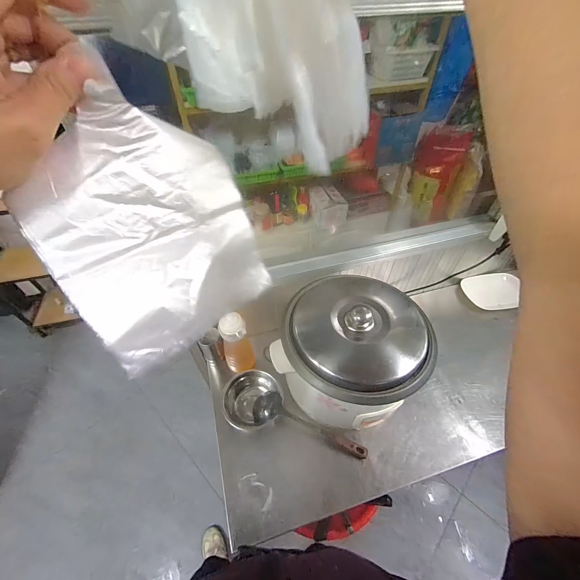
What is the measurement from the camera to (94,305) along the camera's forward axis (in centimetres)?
18.6

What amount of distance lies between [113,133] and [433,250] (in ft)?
2.90

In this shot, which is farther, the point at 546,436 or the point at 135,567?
the point at 135,567

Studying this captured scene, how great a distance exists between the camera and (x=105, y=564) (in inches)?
43.64

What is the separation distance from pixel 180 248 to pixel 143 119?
9.1 cm

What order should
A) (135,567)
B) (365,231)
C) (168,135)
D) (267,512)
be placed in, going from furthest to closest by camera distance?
1. (365,231)
2. (135,567)
3. (267,512)
4. (168,135)

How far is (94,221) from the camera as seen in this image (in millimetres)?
187

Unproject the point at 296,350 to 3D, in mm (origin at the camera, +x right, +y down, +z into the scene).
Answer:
(13, 128, 581)

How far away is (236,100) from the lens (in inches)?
8.77

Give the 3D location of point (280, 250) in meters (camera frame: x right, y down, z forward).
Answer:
(-0.064, -0.259, 1.868)

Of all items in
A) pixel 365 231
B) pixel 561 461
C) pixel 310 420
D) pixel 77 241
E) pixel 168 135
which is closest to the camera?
pixel 561 461

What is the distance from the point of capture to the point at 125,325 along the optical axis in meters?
0.20

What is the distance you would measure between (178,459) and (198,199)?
61.40 inches

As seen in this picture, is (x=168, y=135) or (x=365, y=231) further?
(x=365, y=231)

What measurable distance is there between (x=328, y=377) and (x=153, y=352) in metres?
0.40

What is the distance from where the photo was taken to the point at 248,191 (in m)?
1.60

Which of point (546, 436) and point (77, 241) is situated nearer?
point (546, 436)

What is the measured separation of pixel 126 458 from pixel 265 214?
1.51 m

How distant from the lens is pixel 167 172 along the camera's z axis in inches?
8.37

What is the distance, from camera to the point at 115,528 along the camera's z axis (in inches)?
46.91

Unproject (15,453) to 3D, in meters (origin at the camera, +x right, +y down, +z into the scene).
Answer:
(-1.345, 0.801, 1.319)

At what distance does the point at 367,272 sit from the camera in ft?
2.74

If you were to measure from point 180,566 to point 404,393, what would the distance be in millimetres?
1233
